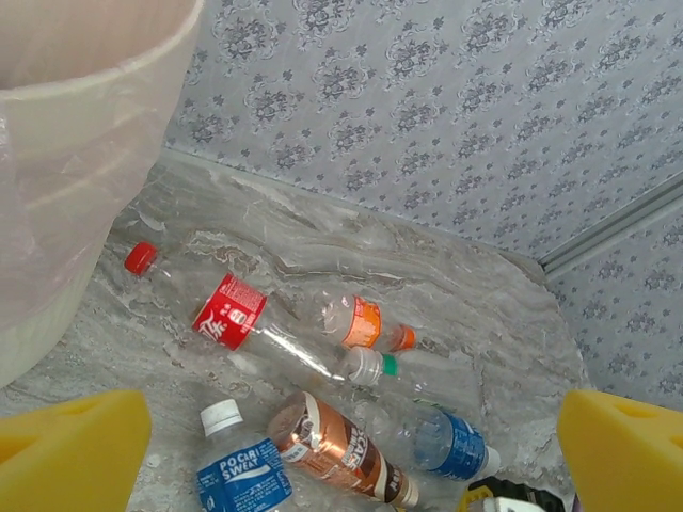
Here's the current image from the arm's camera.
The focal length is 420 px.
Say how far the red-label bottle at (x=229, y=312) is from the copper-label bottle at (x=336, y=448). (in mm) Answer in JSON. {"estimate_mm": 152}
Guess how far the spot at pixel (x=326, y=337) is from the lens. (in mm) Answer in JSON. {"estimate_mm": 471}
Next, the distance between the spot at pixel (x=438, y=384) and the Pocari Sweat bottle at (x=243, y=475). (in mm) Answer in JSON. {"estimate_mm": 311}
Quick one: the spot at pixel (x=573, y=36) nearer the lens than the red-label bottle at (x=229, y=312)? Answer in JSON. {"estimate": false}
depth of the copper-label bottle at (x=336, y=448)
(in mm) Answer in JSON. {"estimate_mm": 362}
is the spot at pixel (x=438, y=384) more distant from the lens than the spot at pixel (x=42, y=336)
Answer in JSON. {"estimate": true}
